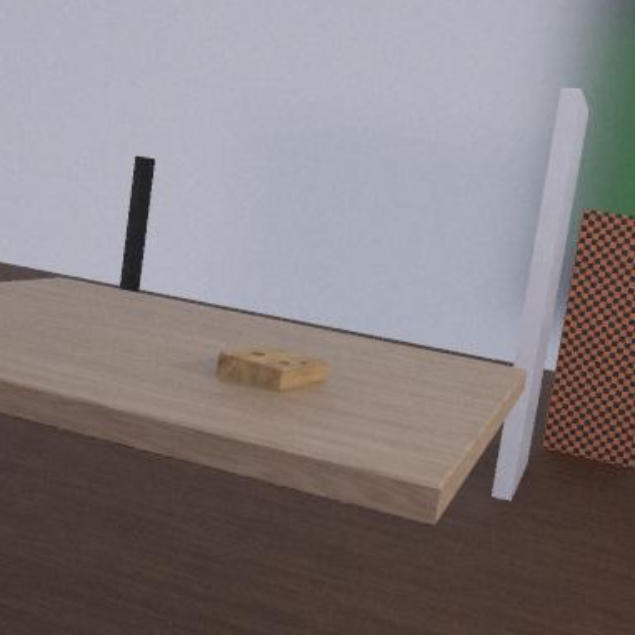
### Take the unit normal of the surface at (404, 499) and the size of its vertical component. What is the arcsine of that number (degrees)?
0

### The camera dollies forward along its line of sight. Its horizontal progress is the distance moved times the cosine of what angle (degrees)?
8

